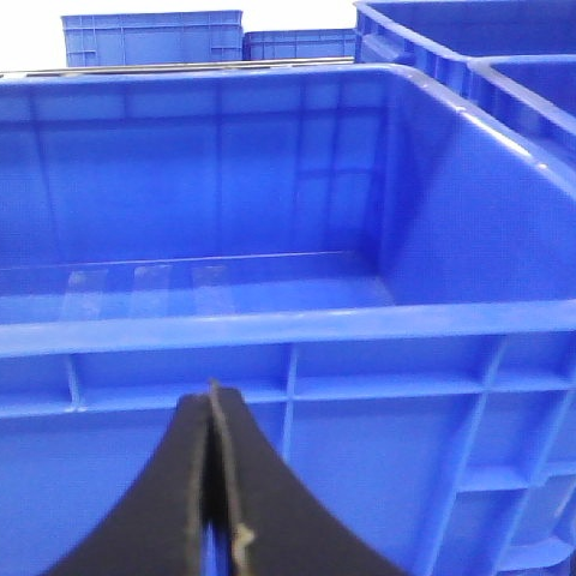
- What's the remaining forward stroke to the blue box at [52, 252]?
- Something like 369 millimetres.
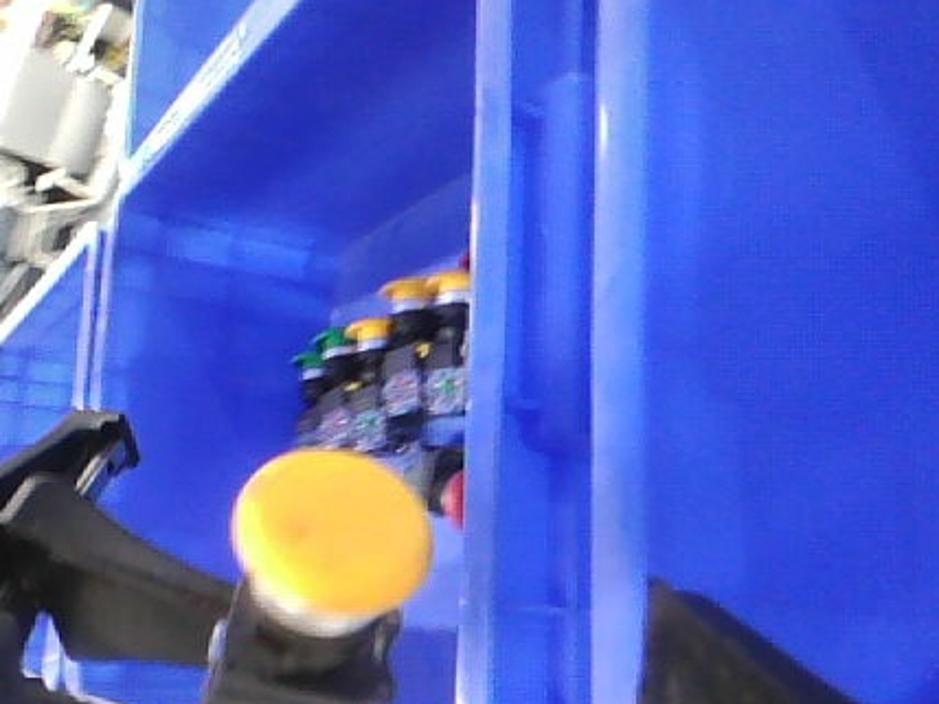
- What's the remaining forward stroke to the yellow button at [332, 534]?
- Something like 69 millimetres.
